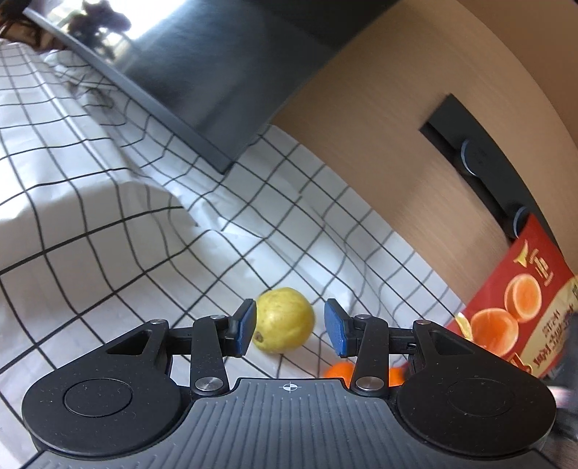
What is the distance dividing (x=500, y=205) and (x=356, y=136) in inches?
10.37

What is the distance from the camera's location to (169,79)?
9.42 inches

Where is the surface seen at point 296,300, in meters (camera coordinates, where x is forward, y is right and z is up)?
(0.228, 0.006, -0.056)

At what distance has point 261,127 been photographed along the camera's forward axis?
9.54 inches

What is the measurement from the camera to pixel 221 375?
6.4 cm

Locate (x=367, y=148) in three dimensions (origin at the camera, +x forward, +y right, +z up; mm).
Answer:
(371, 114, 125)

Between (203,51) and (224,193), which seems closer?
(203,51)

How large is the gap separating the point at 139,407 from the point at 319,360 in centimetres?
26.6

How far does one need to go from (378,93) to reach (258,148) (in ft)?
0.649

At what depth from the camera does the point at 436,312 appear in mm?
395

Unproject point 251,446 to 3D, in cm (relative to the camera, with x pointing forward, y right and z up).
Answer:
(4.0, -0.7, -4.1)

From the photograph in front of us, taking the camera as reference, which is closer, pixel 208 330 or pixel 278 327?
pixel 208 330

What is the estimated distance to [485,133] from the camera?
0.323 m

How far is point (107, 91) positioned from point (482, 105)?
0.589 meters

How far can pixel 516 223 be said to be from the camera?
1.057ft

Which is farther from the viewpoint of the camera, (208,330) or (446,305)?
(446,305)

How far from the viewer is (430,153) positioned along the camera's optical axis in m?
0.359

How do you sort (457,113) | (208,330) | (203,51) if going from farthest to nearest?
(457,113), (203,51), (208,330)

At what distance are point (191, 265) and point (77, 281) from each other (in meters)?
0.129

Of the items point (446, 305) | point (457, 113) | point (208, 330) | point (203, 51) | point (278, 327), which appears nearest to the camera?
point (208, 330)

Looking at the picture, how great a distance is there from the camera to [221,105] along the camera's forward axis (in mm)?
240

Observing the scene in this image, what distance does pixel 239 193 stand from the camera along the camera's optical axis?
1.132 ft

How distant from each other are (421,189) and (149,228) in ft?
1.188
